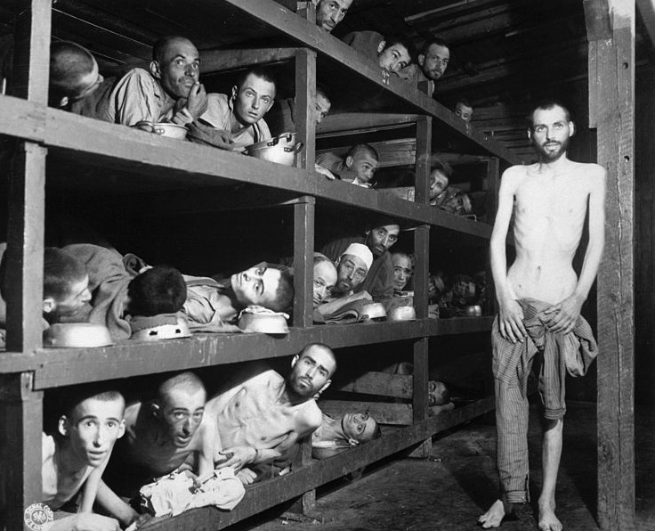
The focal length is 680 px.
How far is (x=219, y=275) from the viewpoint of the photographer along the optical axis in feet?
19.0

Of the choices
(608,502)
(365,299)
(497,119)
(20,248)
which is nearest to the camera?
(20,248)

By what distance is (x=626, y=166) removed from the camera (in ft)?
12.8

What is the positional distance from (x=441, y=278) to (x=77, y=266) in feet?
18.1

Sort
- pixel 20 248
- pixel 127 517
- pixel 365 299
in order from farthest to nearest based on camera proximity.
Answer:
pixel 365 299, pixel 127 517, pixel 20 248

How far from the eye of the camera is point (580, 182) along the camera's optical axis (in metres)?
3.90

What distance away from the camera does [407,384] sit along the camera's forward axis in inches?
226

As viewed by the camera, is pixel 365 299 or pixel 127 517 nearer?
pixel 127 517

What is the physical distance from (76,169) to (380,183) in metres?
4.91

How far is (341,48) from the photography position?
4352 mm

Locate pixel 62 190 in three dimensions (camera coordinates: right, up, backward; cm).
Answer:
(-171, 48, -436)

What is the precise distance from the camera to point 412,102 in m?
5.34

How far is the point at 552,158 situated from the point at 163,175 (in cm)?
223

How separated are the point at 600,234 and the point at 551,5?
4.00 metres

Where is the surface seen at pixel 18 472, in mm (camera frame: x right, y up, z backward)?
(-1177, -788, -2572)

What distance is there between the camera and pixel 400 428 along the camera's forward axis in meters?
5.37

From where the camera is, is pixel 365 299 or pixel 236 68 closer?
pixel 236 68

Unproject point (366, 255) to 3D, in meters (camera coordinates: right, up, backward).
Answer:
(0.33, 0.09, -5.78)

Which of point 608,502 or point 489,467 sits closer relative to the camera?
point 608,502

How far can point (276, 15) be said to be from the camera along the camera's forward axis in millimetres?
3742

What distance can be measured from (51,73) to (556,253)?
2835mm

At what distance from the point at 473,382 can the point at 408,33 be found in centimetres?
378

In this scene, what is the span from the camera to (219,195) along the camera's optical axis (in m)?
4.14
